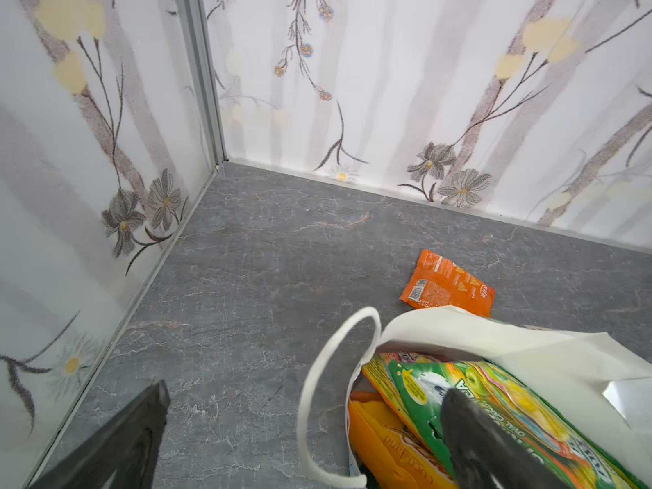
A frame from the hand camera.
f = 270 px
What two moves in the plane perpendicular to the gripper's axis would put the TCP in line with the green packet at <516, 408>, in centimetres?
Right 17.6 cm / down 12.6 cm
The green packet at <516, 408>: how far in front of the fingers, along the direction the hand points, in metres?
About 0.080 m
